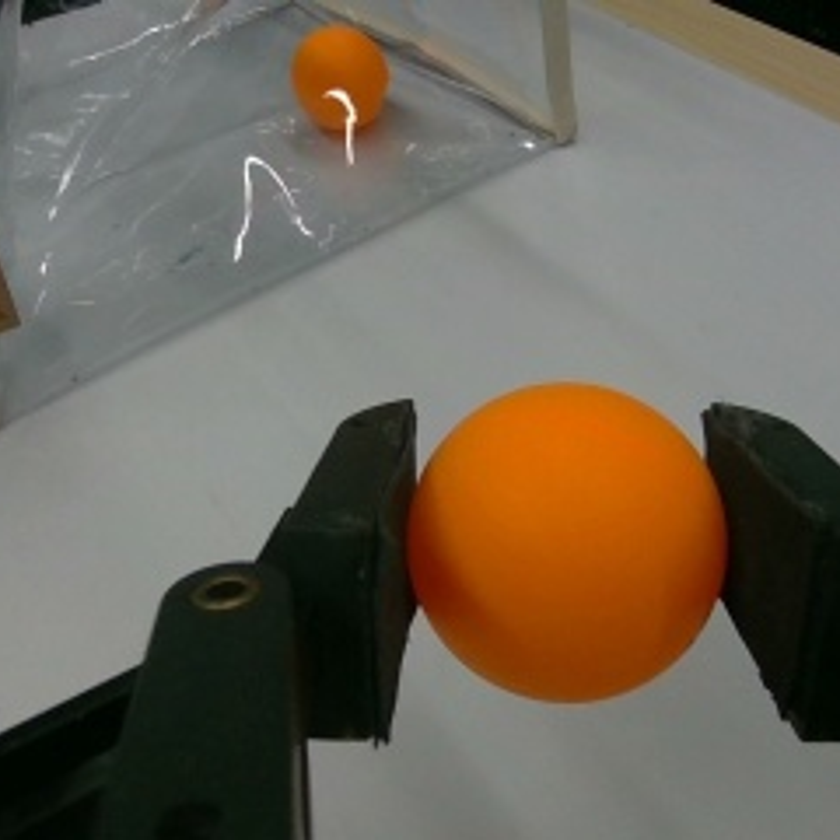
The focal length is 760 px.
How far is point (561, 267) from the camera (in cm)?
27.0
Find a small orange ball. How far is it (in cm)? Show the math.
Pixel: (337, 68)
Edges: (292, 78), (386, 78)
Apparent size = 386 - 292 = 94 px
Actual size ≈ 3.9 cm
Distance from the camera = focal length × actual size / apparent size = 760 × 3.9 / 94 = 31.5 cm
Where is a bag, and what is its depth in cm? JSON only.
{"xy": [96, 176], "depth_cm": 30.9}
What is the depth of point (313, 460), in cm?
21.7
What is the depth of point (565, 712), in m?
0.171
